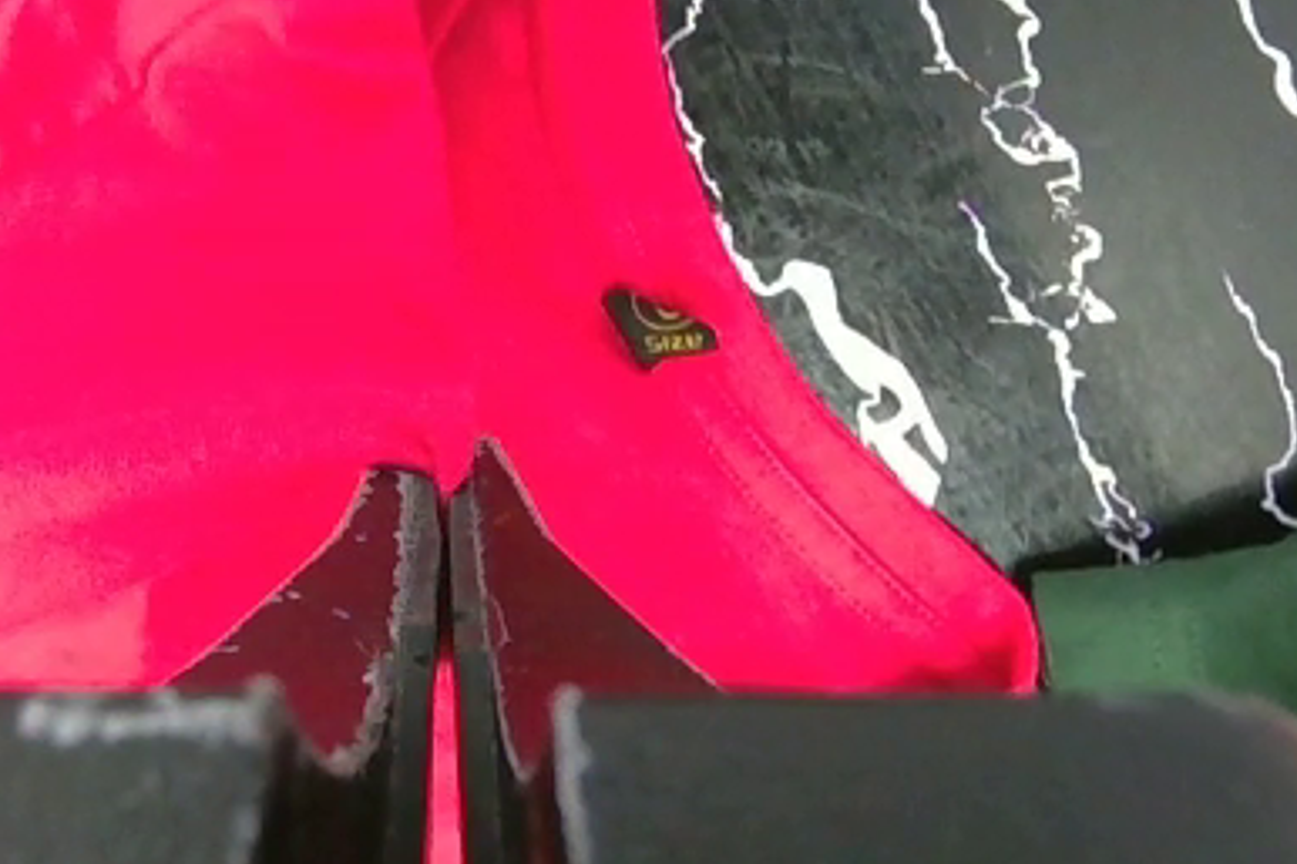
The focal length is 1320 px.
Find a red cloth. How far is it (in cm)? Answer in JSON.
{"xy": [257, 196], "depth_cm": 19.4}
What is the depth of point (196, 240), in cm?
19.4
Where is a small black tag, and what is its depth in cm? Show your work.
Location: (660, 334)
Edges: (613, 319), (700, 356)
Apparent size = sqrt((700 - 613)^2 + (356 - 319)^2) = 95 px
Real size: about 1.7 cm
Depth = focal length * real size / apparent size = 1320 * 1.7 / 95 = 23.6 cm
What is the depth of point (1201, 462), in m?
0.239
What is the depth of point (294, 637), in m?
0.089
